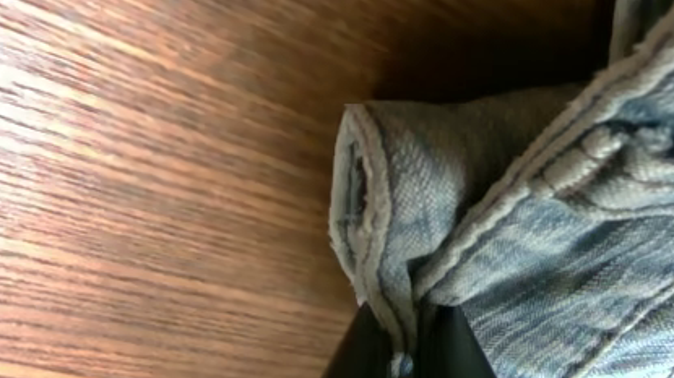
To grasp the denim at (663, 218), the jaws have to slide right.
